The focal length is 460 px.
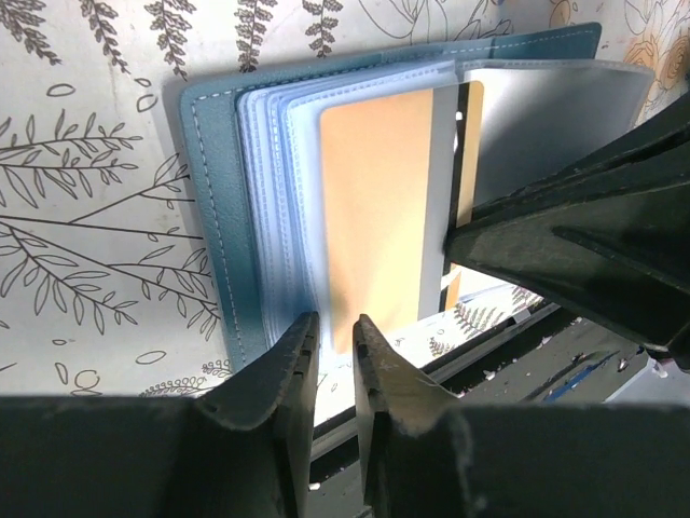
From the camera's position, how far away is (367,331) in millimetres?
123

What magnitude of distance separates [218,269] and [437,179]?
7.2cm

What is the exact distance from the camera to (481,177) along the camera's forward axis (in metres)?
0.160

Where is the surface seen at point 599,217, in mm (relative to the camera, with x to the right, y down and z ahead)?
(78, -13, 142)

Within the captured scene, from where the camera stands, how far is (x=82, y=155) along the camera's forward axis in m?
0.100

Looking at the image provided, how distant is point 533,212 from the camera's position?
0.146 metres

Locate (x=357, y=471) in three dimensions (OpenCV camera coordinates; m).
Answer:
(0.006, 0.098, 0.214)

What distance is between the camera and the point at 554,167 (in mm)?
178

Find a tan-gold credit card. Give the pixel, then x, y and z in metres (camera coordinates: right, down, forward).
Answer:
(378,216), at (0.010, -0.013, 0.140)

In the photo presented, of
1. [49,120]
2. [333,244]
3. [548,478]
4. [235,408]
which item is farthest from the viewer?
[333,244]

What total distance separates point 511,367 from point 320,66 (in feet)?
0.682

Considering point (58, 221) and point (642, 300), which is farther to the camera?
point (642, 300)

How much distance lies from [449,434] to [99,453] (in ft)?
0.082

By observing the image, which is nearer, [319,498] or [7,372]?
[7,372]

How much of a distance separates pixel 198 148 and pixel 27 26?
0.127 ft

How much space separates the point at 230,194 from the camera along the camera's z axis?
0.118 meters

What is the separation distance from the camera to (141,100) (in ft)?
0.338

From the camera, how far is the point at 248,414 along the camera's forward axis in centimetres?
7.0
